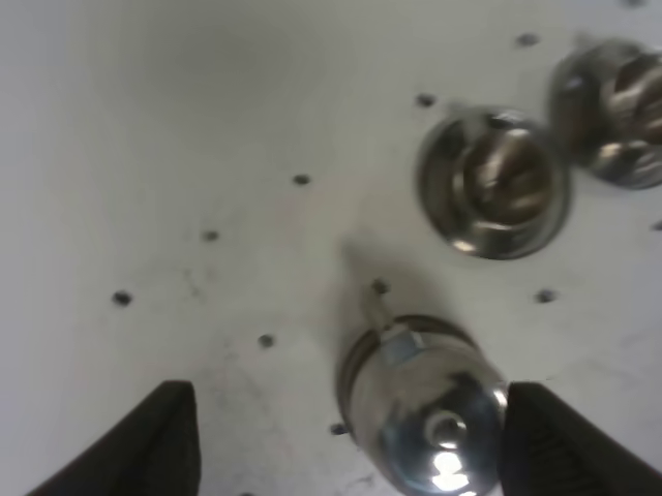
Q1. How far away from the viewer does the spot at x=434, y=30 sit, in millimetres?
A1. 403 mm

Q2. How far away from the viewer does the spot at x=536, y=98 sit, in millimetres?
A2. 400 mm

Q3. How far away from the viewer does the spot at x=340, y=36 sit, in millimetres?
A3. 402 mm

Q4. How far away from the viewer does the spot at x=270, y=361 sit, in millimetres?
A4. 385 mm

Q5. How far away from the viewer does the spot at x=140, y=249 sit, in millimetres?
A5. 389 mm

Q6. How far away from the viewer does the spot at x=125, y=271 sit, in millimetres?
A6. 387 mm

